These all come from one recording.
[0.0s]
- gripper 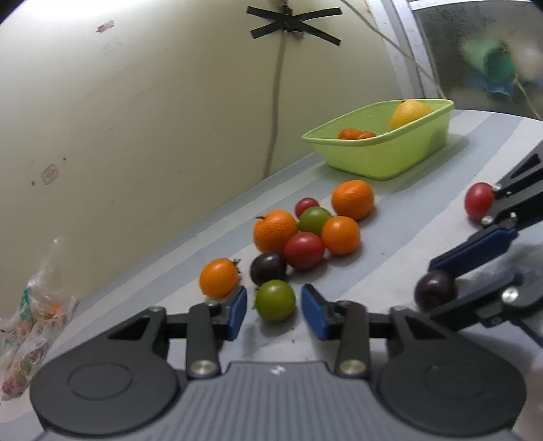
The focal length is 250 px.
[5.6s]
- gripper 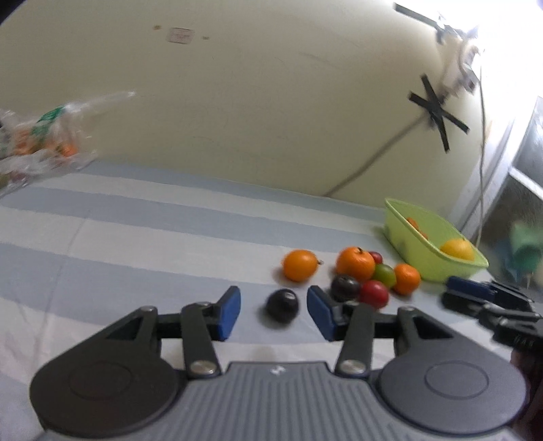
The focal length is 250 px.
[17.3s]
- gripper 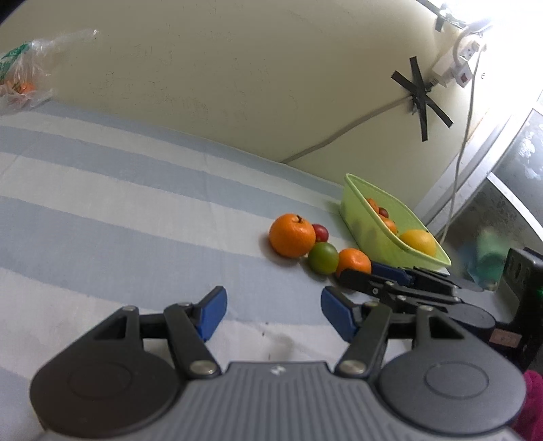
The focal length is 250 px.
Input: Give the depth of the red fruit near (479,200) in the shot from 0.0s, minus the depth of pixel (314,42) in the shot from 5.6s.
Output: -0.175 m
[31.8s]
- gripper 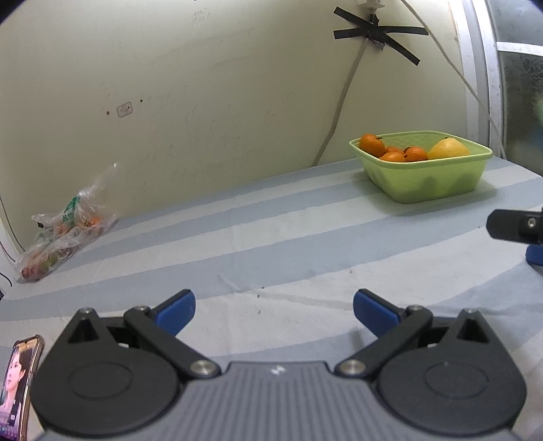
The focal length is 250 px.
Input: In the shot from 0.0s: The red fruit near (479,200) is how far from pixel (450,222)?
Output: 0.031 m
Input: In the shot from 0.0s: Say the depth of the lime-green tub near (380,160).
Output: 0.235 m
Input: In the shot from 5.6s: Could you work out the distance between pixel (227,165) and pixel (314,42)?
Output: 0.254 m
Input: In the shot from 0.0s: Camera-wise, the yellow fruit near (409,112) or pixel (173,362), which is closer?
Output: Pixel (173,362)
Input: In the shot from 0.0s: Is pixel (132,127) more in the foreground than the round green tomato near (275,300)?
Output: No
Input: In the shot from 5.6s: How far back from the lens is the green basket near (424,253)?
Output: 0.298 m
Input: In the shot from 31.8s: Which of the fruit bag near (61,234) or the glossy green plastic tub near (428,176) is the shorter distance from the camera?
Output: The glossy green plastic tub
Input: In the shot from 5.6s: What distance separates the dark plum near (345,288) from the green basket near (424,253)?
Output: 0.155 m
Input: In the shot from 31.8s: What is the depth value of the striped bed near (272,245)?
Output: 0.263 m
